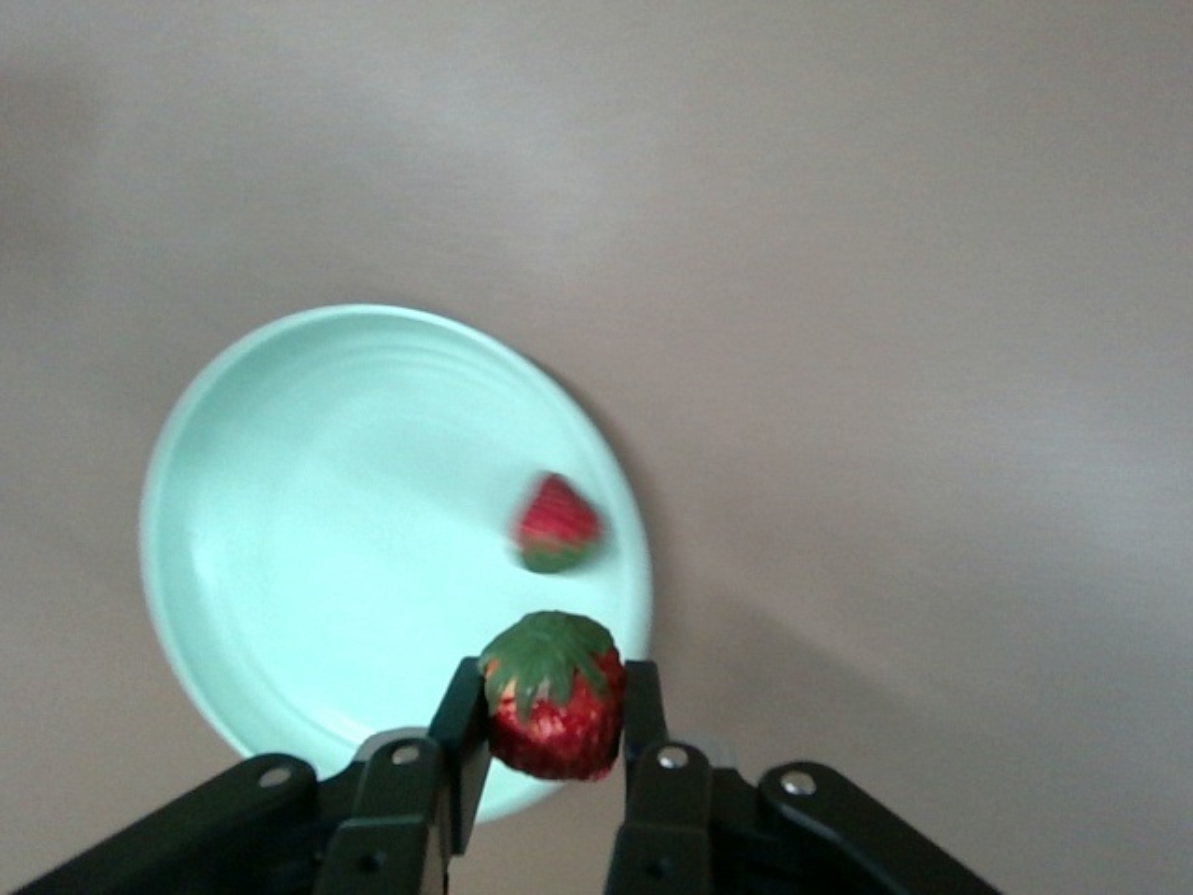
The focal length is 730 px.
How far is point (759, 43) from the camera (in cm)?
24.1
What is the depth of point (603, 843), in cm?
29.1
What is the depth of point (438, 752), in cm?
11.9
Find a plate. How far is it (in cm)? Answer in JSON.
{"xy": [342, 476], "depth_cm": 28.9}
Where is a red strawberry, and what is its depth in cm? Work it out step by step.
Pixel: (552, 670)
Edges: (552, 612), (552, 778)
Size in the image = 778 - 612 = 166 px
Physical size ≈ 3.2 cm
Depth = focal length * physical size / size in the image = 730 * 3.2 / 166 = 14.1 cm
